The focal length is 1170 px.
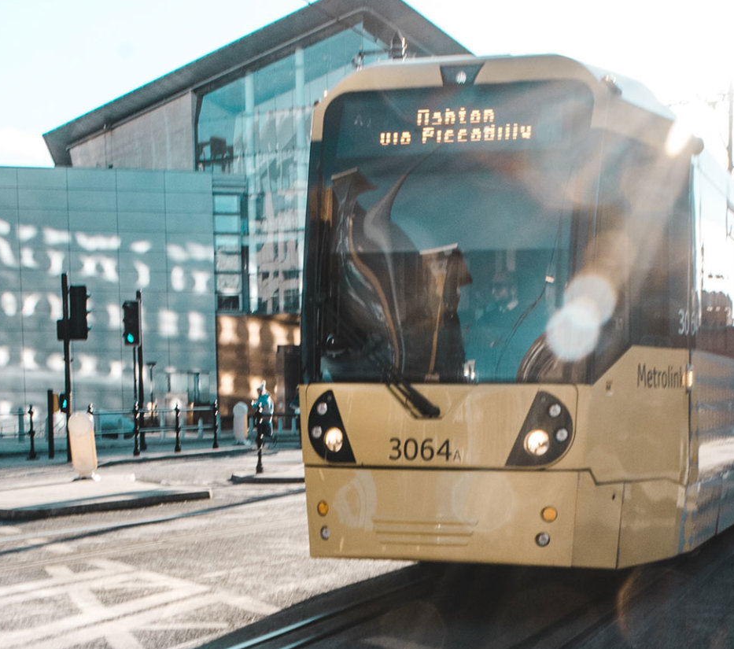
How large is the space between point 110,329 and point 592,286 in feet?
163

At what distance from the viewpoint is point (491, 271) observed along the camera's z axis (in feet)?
23.5

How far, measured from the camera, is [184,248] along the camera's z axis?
183ft

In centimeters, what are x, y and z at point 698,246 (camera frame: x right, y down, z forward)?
(239, -56, 839)

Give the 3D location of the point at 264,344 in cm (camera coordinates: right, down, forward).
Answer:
(-474, 96, 5551)

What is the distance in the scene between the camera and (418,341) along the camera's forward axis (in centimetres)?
730

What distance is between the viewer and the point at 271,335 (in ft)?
182

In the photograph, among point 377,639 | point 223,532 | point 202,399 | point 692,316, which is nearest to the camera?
point 377,639

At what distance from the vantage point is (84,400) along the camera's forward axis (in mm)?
55280

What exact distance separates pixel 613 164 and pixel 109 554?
605 centimetres

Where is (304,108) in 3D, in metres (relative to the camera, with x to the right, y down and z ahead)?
(-2.97, -10.35, 58.55)

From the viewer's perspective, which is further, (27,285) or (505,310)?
(27,285)

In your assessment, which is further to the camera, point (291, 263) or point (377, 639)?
point (291, 263)

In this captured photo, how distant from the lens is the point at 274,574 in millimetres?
9428

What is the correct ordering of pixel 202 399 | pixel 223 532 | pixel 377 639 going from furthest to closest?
pixel 202 399
pixel 223 532
pixel 377 639

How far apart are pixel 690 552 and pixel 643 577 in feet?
3.27

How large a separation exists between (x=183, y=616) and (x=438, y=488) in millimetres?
1941

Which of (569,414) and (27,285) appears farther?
(27,285)

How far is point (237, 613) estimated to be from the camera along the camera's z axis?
7.73 meters

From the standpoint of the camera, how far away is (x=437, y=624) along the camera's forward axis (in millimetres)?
7308

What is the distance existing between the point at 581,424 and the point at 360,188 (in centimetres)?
210

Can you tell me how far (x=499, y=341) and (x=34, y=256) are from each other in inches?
2012

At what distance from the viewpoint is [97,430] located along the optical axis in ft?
143
